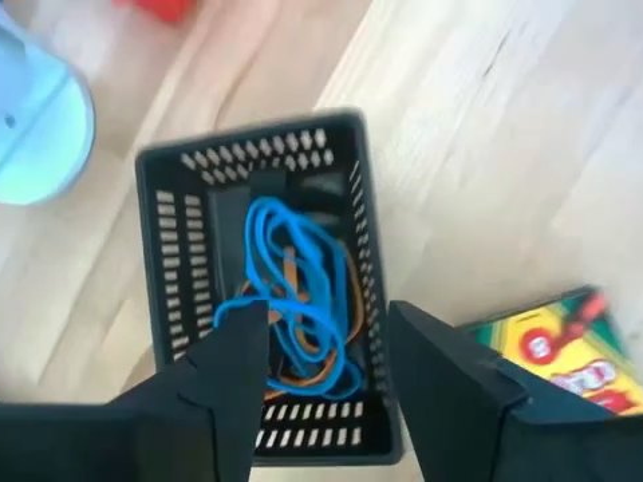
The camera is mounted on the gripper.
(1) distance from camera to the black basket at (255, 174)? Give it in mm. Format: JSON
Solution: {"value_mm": 225}
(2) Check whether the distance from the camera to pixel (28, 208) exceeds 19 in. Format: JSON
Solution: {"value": false}
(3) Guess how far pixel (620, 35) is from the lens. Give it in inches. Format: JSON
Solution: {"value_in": 9.0}
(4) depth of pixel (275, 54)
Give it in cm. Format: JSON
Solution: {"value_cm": 25.5}
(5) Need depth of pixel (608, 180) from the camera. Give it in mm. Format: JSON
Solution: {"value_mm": 227}
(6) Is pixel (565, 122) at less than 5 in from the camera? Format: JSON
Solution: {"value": false}
